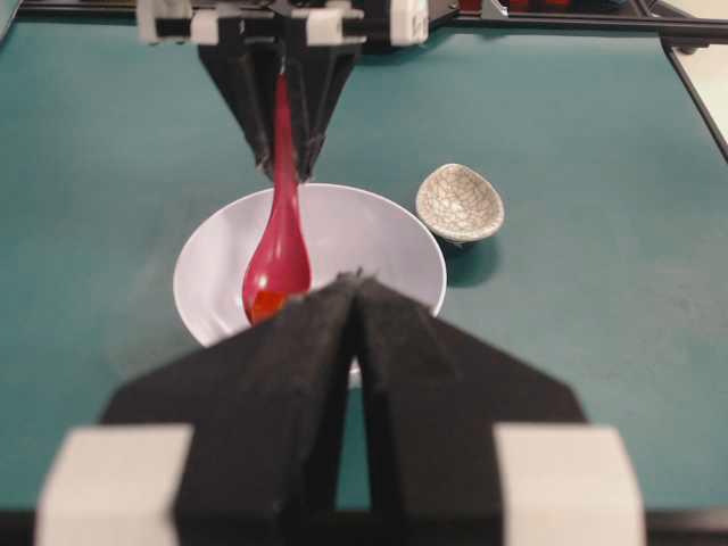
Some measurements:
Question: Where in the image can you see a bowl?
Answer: (386, 234)

